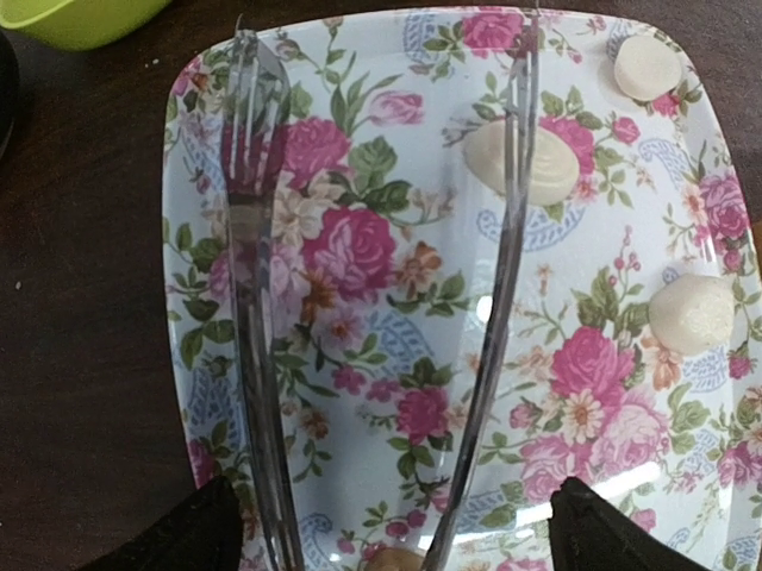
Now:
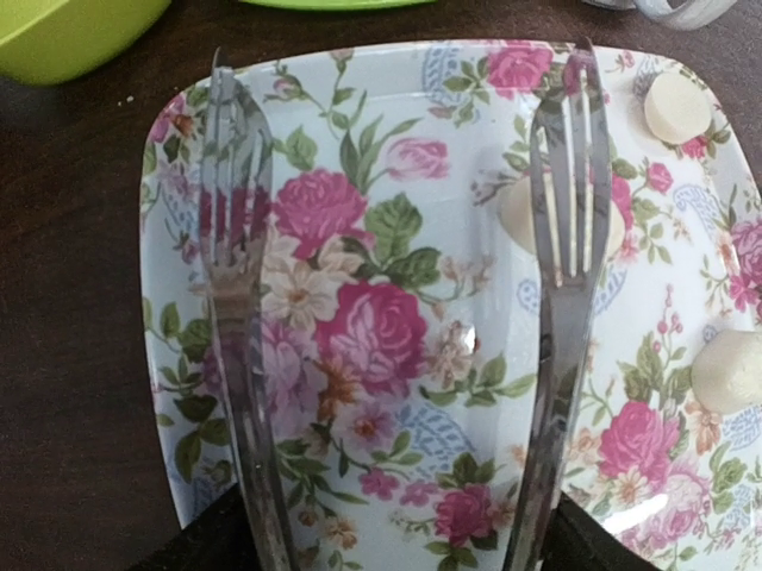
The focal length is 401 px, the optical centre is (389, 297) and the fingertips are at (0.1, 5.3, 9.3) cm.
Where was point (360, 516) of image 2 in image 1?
[331, 408]
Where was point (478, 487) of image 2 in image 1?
[435, 388]
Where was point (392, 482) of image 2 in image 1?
[360, 378]
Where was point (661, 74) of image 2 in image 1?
[633, 37]
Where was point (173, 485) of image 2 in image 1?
[176, 372]
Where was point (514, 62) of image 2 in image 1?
[487, 26]
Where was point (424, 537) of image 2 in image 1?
[386, 431]
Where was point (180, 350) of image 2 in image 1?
[191, 261]
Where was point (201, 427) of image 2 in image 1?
[204, 326]
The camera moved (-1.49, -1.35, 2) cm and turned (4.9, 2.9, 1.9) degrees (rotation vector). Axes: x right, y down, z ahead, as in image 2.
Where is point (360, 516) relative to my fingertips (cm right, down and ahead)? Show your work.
In image 1: (331, 408)
Lens distortion: too large to triangulate
Depth by eye ≈ 9.7 cm
Right of the camera ≈ -0.8 cm
Down from the camera ≈ 5.9 cm
From the fingertips = (right, down, depth) - fingertips = (-0.8, 5.9, 9.7) - (0.1, 5.3, 9.3) = (-0.9, 0.6, 0.4) cm
Between the fingers? yes
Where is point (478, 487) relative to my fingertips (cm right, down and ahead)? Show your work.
In image 1: (435, 388)
Lens distortion: too large to triangulate
Depth by eye ≈ 9.9 cm
Right of the camera ≈ 2.4 cm
Down from the camera ≈ 5.2 cm
From the fingertips = (right, down, depth) - fingertips = (2.4, 5.2, 9.9) - (0.1, 5.3, 9.3) = (2.3, -0.1, 0.6) cm
Between the fingers? maybe
